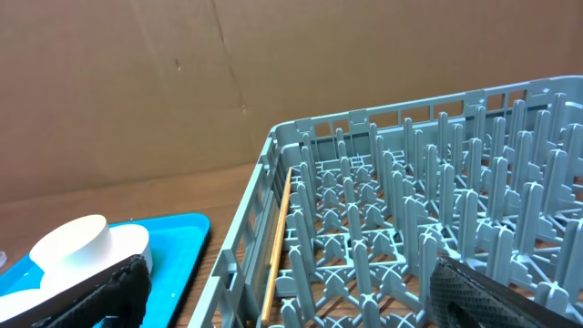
Q: Which image half, right or left, should the arm drop a lid in so it is on the other side from the part of the grey dish rack at (410, 229)?
A: left
Q: For a grab at the centre of this view, which way should the robot correct to get the grey dish rack at (410, 229), right or left?
A: right
